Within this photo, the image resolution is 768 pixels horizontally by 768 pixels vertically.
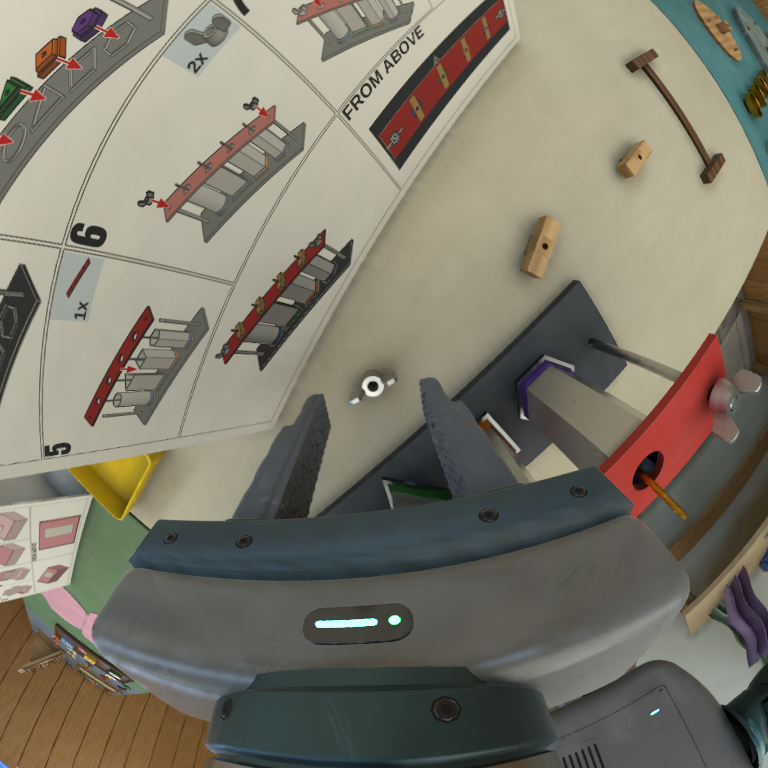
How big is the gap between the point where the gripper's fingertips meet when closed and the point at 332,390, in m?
0.061

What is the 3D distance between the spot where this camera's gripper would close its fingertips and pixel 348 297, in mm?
84

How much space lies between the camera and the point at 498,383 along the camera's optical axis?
24.8cm

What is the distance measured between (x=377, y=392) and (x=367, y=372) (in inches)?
0.68

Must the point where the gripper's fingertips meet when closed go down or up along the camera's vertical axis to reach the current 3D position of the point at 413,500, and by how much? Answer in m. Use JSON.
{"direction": "down", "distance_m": 0.082}

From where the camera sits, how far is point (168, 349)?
0.134 meters

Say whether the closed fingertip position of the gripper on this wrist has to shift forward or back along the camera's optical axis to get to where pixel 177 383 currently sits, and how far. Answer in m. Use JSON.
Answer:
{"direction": "back", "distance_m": 0.058}

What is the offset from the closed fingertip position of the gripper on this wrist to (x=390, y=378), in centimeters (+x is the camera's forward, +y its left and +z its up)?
(2.5, -1.1, 1.6)

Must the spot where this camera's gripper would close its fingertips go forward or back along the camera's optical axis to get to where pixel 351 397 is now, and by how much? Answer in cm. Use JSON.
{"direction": "forward", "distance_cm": 3.3}

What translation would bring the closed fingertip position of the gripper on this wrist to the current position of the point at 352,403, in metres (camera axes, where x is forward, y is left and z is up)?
(0.028, 0.016, -0.002)

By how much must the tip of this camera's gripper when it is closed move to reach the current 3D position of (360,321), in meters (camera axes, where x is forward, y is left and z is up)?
(0.033, 0.011, 0.059)

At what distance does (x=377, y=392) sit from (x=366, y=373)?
0.017 meters

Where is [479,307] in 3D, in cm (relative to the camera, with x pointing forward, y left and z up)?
(24.1, -7.4, 5.9)

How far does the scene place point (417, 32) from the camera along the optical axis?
106 millimetres

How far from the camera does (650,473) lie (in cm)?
13.5

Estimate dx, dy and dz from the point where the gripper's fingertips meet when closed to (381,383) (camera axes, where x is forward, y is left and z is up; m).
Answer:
(0.036, -0.004, 0.013)

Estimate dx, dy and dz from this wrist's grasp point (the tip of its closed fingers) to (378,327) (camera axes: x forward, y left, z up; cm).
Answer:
(3.5, -0.2, 5.5)

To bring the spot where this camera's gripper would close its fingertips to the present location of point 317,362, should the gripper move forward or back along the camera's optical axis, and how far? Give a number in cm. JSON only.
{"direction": "forward", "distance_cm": 4.2}

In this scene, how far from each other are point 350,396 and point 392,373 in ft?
0.118

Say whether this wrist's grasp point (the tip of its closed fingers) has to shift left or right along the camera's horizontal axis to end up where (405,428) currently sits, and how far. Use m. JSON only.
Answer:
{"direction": "right", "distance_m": 0.024}
